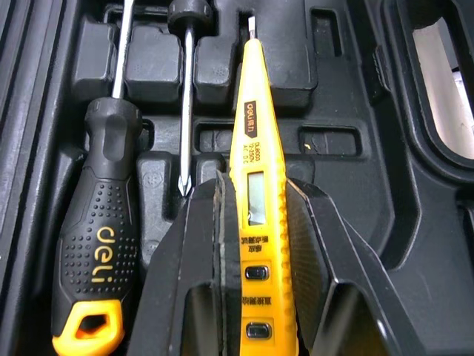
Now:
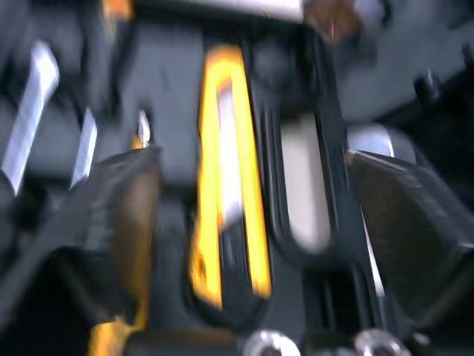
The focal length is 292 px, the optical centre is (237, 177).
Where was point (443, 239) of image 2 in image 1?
on the gripper
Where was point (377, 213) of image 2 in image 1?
on the gripper
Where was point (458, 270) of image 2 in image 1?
on the gripper
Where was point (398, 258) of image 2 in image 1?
on the gripper
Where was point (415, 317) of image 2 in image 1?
on the gripper
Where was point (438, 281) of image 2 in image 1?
on the gripper
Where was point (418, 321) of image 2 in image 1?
on the gripper
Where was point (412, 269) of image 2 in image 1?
on the gripper
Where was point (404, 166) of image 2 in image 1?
on the gripper
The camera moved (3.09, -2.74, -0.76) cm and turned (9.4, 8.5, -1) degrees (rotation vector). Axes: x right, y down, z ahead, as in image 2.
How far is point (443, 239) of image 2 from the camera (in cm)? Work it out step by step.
Same point in image 1: it moves with the camera, so can't triangulate
Depth ≈ 5.8 cm
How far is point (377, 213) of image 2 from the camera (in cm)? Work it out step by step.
Same point in image 1: it moves with the camera, so can't triangulate
Depth ≈ 8.3 cm
